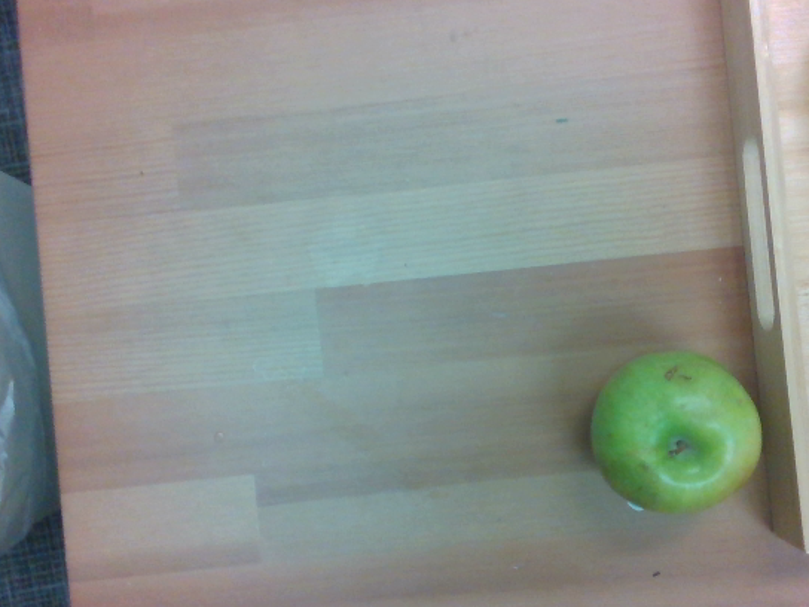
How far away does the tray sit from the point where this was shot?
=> About 42.0cm.
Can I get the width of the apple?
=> About 6.9cm.
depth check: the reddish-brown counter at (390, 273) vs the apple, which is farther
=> The reddish-brown counter.
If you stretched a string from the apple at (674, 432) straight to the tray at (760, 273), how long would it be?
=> About 9.9cm.
